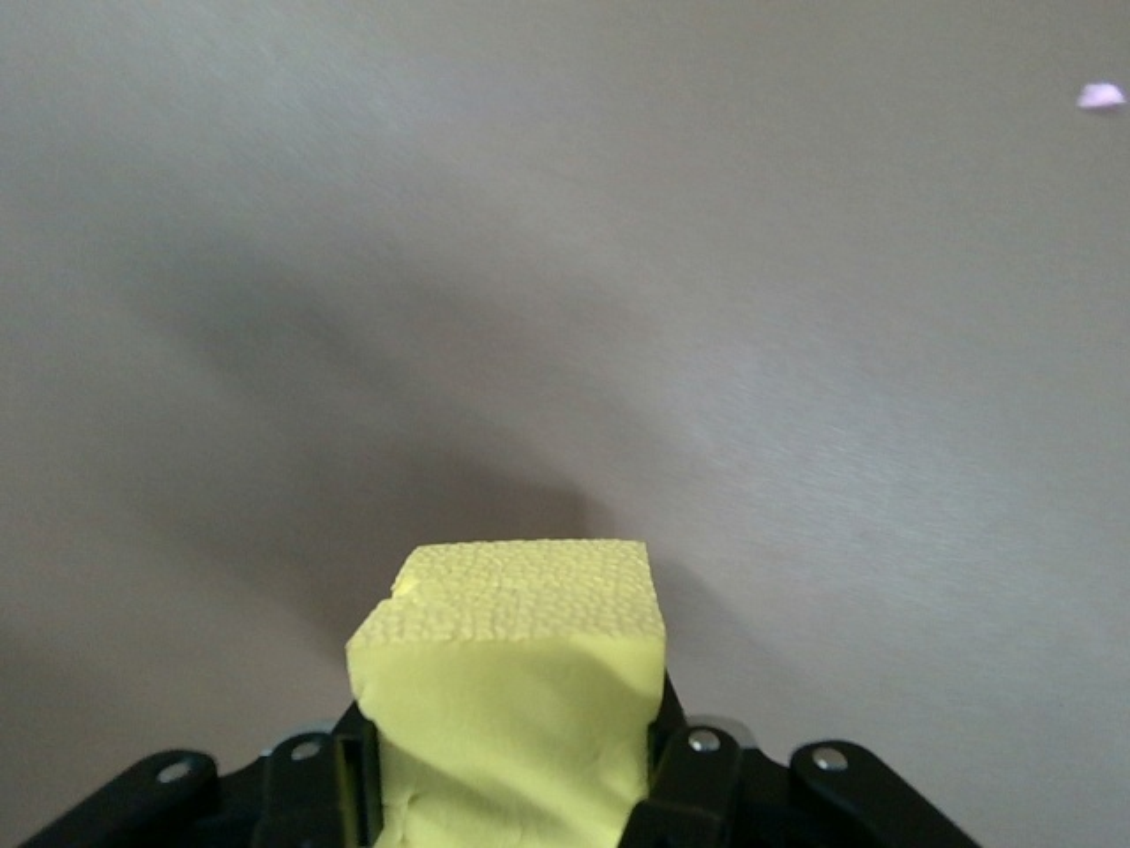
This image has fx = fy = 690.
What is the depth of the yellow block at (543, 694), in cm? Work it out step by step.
Real span: about 5.3 cm
Endpoints: (354, 694), (661, 694)
Span in pixels = 661 - 354 = 307 px
Depth = focal length * real span / span in pixels = 690 * 5.3 / 307 = 11.9 cm
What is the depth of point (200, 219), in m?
0.20
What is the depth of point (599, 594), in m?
0.13
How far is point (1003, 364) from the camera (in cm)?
19.6
